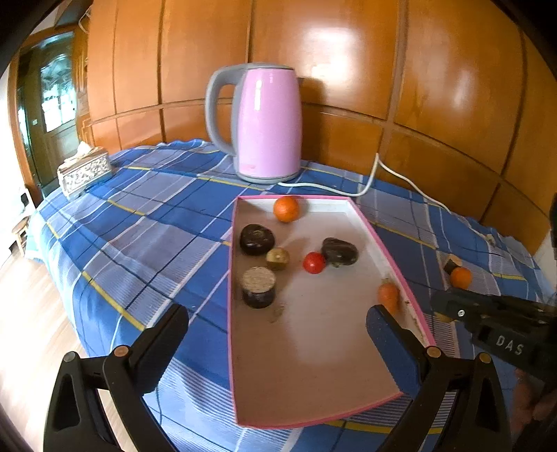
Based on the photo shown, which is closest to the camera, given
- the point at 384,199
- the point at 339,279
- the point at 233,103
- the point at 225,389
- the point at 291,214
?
the point at 225,389

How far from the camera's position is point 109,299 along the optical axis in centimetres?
19.6

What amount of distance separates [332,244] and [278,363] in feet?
0.486

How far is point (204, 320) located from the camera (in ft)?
0.640

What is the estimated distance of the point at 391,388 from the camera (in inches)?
5.71

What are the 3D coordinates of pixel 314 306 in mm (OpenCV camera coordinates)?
(40, 68, 216)

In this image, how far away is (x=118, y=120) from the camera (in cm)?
69.3

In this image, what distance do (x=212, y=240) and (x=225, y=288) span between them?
0.088 meters

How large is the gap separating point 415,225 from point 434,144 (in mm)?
247

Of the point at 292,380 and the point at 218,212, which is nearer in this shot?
the point at 292,380

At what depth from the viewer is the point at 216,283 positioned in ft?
0.762

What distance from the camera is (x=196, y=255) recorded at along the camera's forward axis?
0.873ft

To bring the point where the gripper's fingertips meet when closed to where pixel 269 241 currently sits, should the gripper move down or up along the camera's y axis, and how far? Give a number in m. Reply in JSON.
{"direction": "up", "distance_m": 0.036}

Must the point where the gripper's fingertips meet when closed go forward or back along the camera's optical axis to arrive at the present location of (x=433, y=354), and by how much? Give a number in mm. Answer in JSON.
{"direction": "back", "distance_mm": 72}

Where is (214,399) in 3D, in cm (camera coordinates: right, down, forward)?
(-5.4, 13.6, 14.2)

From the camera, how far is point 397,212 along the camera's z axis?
1.280 ft

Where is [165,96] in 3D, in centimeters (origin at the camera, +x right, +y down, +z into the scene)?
(-40.2, -53.0, 56.4)

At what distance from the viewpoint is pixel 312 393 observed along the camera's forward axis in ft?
0.483

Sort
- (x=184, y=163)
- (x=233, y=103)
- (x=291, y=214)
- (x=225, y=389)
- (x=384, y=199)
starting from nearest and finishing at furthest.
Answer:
(x=225, y=389) → (x=291, y=214) → (x=233, y=103) → (x=384, y=199) → (x=184, y=163)

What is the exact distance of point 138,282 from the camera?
0.721 ft

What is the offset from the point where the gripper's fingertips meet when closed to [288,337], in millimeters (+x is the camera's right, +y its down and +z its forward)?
(11, 55, 59)

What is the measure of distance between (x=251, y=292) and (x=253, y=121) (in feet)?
1.005

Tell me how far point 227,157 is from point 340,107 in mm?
323

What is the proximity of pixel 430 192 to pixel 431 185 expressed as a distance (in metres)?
0.021

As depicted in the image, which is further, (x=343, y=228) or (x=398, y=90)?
(x=398, y=90)

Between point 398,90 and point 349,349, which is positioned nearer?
point 349,349

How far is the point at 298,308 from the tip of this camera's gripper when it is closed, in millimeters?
93
